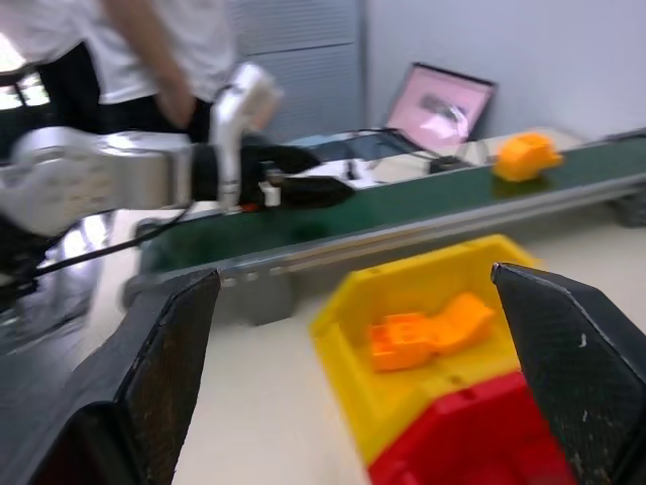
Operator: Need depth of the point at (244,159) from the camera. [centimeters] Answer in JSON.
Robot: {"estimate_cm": 34.3}
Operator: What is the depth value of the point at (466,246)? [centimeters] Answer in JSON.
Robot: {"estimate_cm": 33.2}
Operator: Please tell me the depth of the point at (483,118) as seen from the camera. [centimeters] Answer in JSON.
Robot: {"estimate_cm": 96.1}
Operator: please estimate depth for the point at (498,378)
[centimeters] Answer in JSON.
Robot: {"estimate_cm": 22.4}
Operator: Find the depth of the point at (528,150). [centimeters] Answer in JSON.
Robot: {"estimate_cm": 41.8}
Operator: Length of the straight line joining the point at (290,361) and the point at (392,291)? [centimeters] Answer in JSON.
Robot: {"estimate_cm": 10.5}
